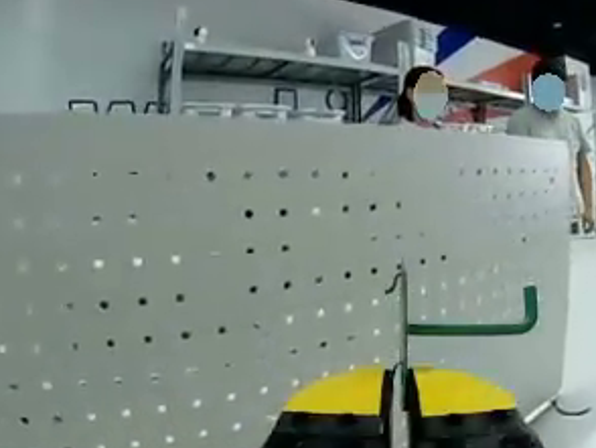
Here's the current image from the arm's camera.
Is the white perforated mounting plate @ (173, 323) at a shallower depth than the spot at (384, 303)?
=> Yes.
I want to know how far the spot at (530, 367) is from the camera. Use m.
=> 0.46 meters.
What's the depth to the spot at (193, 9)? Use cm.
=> 259 centimeters.
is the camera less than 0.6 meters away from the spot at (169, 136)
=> Yes.
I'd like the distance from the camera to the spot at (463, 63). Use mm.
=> 3774 millimeters.
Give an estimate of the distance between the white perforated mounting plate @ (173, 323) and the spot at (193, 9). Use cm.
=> 282 centimeters.
